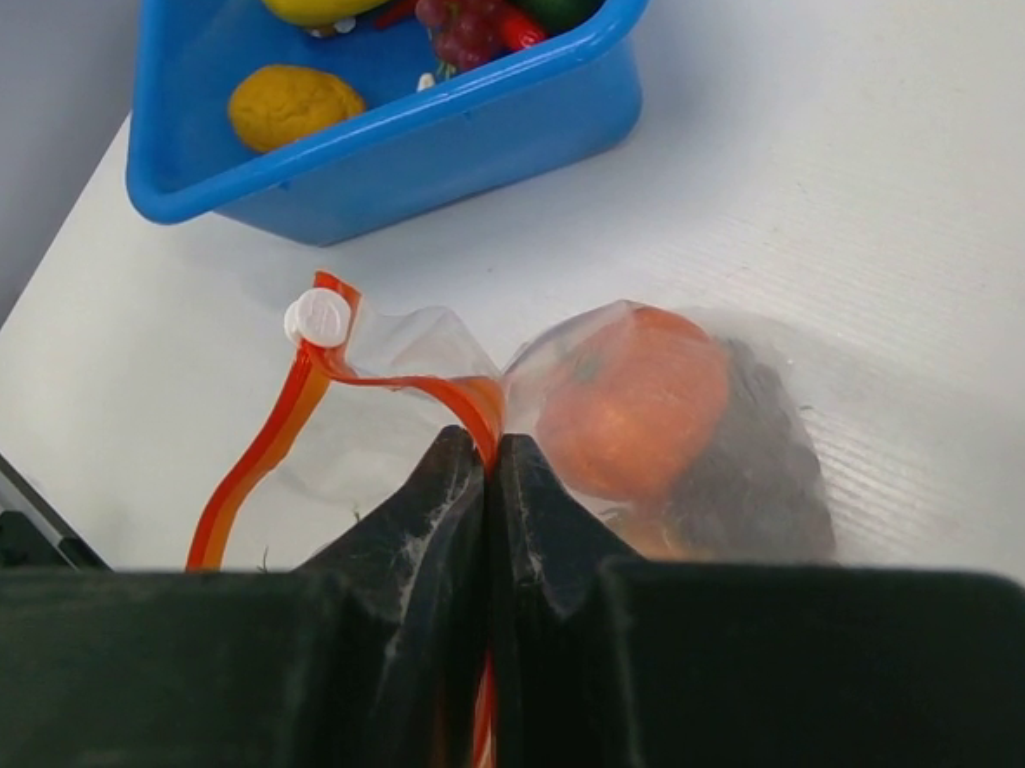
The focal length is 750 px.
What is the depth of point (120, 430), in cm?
55.6
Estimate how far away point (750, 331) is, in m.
0.383
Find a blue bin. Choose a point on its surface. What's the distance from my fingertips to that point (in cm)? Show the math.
Where the fingertips would meet: pixel (486, 440), depth ≈ 14.9 cm
Blue bin: pixel (538, 110), depth ≈ 38.0 cm
Ahead = object depth − fingertip depth = 38.0 − 14.9 = 23.1 cm
Right of the fingertips ≈ 2.3 cm
Down from the fingertips ≈ -13.9 cm
Straight-line distance = √(ahead² + right² + down²) = √(23.1² + 2.3² + (-13.9)²) = 27.1 cm
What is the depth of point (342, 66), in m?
0.557
